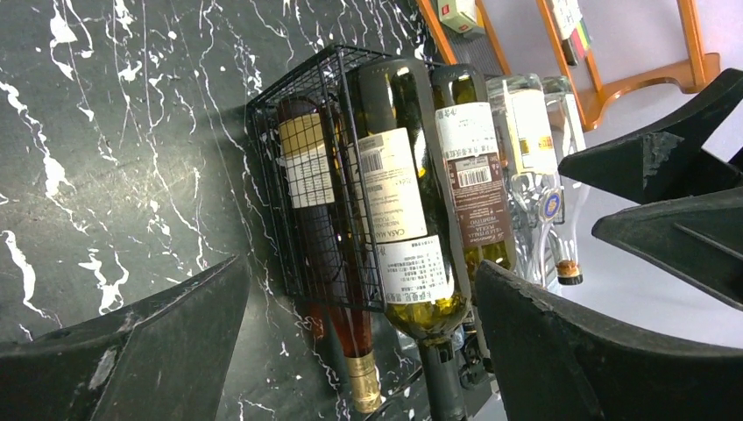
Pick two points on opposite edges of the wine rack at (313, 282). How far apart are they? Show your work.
Actual size: about 21.6 cm
Edges: (314, 301), (317, 53)
Size in pixels = sqrt((317 - 314)^2 + (301 - 53)^2) = 248 px
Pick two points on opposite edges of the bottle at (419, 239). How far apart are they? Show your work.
Actual size: about 6.2 cm
Edges: (376, 248), (457, 232)
Size in pixels = sqrt((457 - 376)^2 + (248 - 232)^2) = 83 px
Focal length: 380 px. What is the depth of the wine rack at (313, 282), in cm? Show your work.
Depth = focal length * actual size / size in pixels = 380 * 21.6 / 248 = 33.1 cm
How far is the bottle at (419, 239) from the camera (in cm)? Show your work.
Depth = focal length * actual size / size in pixels = 380 * 6.2 / 83 = 28.4 cm
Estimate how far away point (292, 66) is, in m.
0.416
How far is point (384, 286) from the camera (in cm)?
28.3
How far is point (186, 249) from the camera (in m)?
0.327
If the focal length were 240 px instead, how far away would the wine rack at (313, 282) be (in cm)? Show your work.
Depth = focal length * actual size / size in pixels = 240 * 21.6 / 248 = 20.9 cm
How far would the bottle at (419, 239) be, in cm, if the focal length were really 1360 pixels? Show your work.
Depth = focal length * actual size / size in pixels = 1360 * 6.2 / 83 = 101.6 cm
